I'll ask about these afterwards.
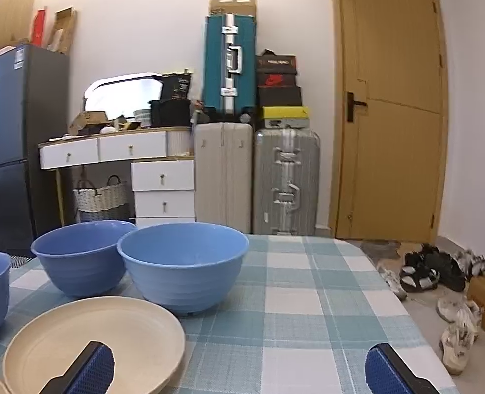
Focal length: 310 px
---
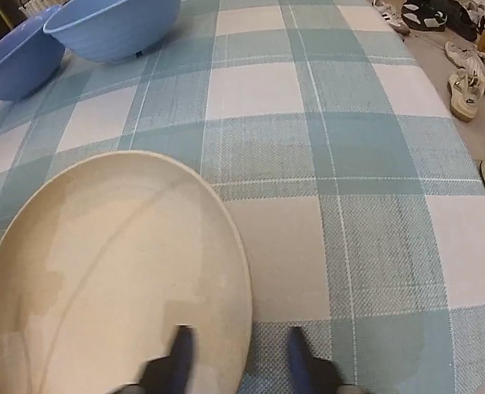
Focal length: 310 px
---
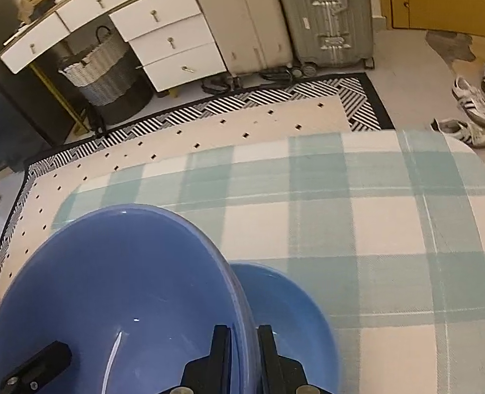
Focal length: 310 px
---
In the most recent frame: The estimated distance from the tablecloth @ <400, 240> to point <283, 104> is 1.1 m.
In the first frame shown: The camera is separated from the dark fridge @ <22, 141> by 1.6 m.
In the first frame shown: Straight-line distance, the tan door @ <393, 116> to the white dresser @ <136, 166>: 1.8 m.
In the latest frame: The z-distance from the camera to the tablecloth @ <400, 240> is 0.3 m.
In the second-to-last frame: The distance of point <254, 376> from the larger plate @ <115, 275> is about 0.1 m.
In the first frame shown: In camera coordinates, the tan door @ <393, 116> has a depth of 2.1 m.
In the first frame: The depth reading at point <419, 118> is 2.1 m.
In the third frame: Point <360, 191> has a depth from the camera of 0.4 m.
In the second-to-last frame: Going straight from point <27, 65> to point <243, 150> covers 0.3 m.
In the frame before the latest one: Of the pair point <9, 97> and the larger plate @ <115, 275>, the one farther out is point <9, 97>.
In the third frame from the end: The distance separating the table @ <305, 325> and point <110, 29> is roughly 2.5 m.
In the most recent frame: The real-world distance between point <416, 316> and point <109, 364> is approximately 0.3 m.
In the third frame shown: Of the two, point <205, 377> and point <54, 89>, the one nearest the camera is point <205, 377>.
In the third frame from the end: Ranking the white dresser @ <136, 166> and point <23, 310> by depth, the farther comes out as the white dresser @ <136, 166>.
